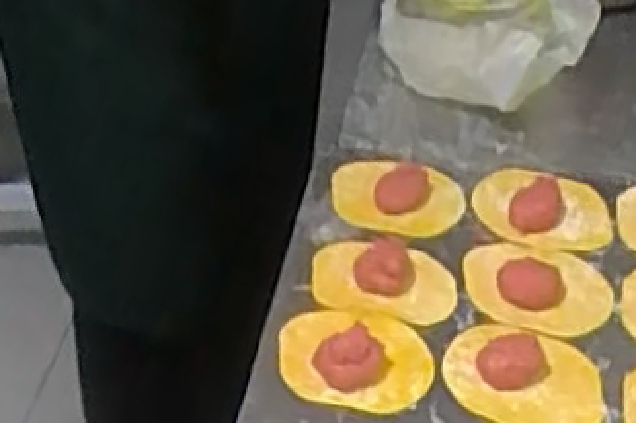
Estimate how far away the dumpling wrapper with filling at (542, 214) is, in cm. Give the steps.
Endpoints: (470, 196), (613, 225)
Real span ≈ 9.6 cm
Span in pixels = √((613 − 470)² + (225 − 196)²) = 146 px
Focal length ≈ 1190 px
Distance = focal length × real span / span in pixels = 1190 × 9.6 / 146 = 78.2 cm
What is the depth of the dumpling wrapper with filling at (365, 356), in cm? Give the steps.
Endpoints: (276, 351), (435, 371)
Real span ≈ 9.1 cm
Span in pixels = √((435 − 276)² + (371 − 351)²) = 160 px
Distance = focal length × real span / span in pixels = 1190 × 9.1 / 160 = 67.7 cm
